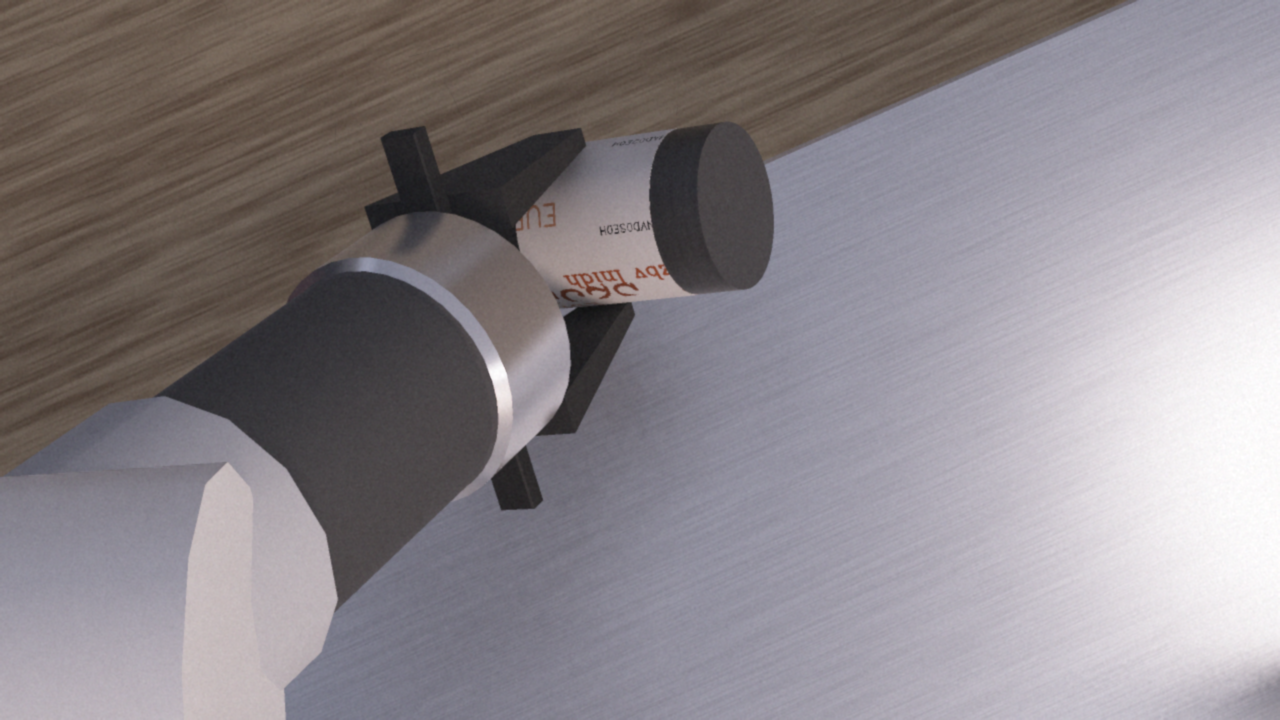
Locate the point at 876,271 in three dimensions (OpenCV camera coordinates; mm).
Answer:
(96, -36, 819)

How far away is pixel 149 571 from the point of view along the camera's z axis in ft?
1.139

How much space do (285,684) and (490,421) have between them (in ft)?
0.300

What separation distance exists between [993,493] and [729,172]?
0.291 meters

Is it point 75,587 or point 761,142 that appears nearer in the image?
point 75,587

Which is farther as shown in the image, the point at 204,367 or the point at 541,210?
the point at 541,210

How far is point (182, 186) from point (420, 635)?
846 mm

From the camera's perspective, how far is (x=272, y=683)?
415 mm

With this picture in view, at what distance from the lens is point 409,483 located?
0.456 m

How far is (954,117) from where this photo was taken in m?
0.824

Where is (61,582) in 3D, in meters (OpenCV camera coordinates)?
(-0.099, 0.038, 0.347)

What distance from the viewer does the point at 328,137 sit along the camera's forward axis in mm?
1575

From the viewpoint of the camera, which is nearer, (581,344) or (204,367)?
(204,367)

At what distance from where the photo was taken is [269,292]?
1565mm

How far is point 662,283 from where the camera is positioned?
567 mm

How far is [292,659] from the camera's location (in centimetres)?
42.0

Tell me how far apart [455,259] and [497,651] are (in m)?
0.343

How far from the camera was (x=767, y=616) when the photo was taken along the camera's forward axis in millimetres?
808

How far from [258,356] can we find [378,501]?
42mm

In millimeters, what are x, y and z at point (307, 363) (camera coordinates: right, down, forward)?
(-74, 1, 449)

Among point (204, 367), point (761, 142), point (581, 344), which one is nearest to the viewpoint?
point (204, 367)

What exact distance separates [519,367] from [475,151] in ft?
3.597

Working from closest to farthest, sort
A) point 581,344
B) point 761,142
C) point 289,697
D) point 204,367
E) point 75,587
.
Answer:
point 75,587 < point 204,367 < point 581,344 < point 289,697 < point 761,142
